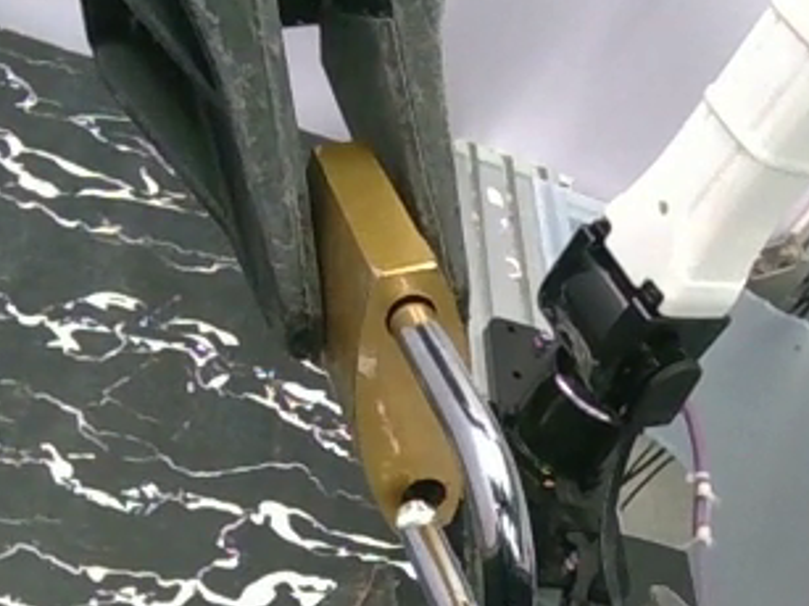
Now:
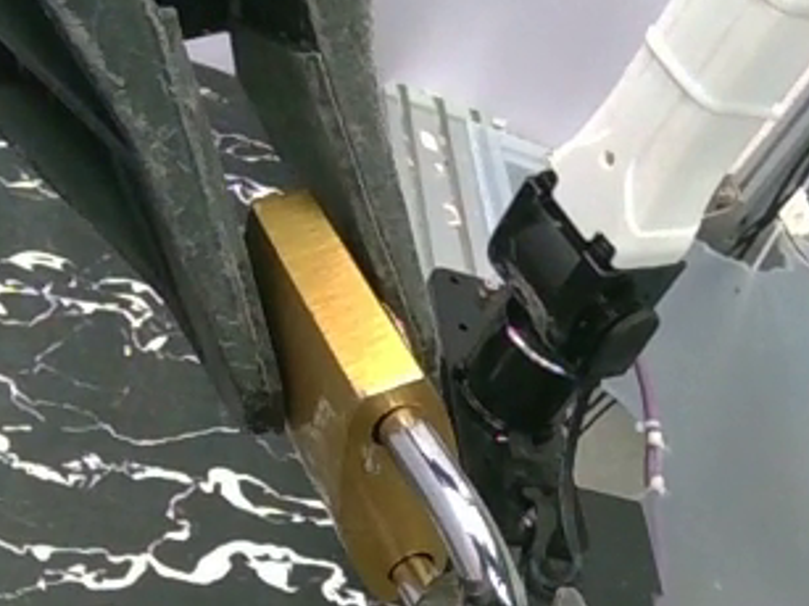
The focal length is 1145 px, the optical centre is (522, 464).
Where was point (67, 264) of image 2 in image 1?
[139, 305]
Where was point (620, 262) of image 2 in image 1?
[667, 309]
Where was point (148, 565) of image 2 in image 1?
[196, 590]
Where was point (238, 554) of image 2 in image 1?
[283, 584]
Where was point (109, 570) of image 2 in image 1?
[158, 593]
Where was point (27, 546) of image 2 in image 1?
[83, 567]
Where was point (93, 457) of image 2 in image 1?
[151, 486]
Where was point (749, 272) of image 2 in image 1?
out of view
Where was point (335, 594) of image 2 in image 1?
out of view
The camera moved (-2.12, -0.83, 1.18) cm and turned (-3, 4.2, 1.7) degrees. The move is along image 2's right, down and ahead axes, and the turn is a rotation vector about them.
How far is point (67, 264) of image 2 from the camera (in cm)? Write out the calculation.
Same point in image 1: (139, 305)
Lens distortion: small
Without the rotation = (139, 305) rotated by (3, -4.2, -1.7) degrees = (34, 251)
Shift in x = 34 − 67 = -33 px
Pixels from centre = 34 − 522 = -488 px
Depth = (focal length × move right − pixels from centre × move ahead) ÷ shift = (1145 × (-2.12) − (-488) × 1.18) ÷ (-33) = (-2427.4 − (-575.84)) ÷ (-33) = -1851.56 ÷ (-33) = 56.1 cm
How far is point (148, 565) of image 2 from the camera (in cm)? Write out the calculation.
Same point in image 1: (196, 590)
Lens distortion: small
Without the rotation = (196, 590) rotated by (3, -4.2, -1.7) degrees = (108, 543)
Shift in x = 108 − 148 = -40 px
Pixels from centre = 108 − 522 = -414 px
Depth = (focal length × move right − pixels from centre × move ahead) ÷ shift = (1145 × (-2.12) − (-414) × 1.18) ÷ (-40) = (-2427.4 − (-488.52)) ÷ (-40) = -1938.88 ÷ (-40) = 48.5 cm
